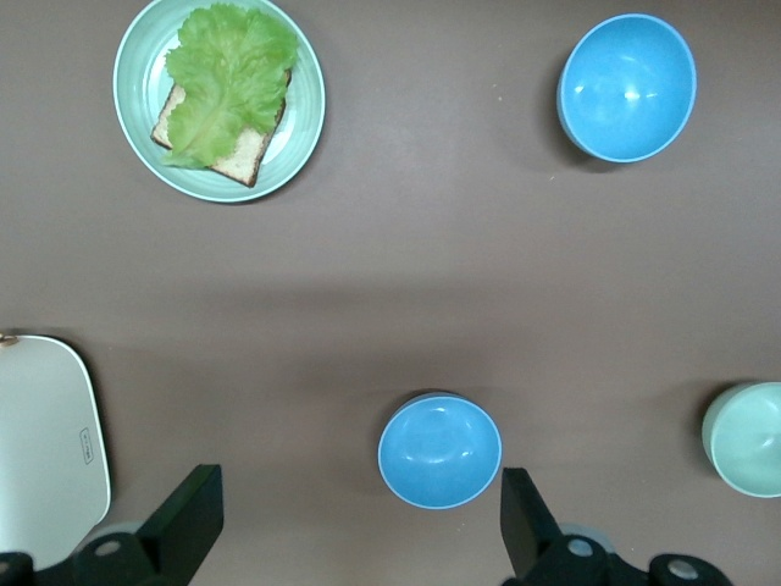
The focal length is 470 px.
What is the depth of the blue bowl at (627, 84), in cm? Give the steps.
Real size ≈ 13.1 cm
Edge pixels: (568, 58), (687, 118)
Apparent size = √((687 − 568)² + (118 − 58)²) = 133 px
Depth = focal length × real size / apparent size = 470 × 13.1 / 133 = 46.3 cm
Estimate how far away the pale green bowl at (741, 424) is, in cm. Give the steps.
Real size ≈ 13.0 cm
Edge pixels: (741, 385), (741, 491)
Apparent size = 491 − 385 = 106 px
Depth = focal length × real size / apparent size = 470 × 13.0 / 106 = 57.6 cm
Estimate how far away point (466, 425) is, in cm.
54.1
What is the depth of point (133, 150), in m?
0.479
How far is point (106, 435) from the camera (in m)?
0.535
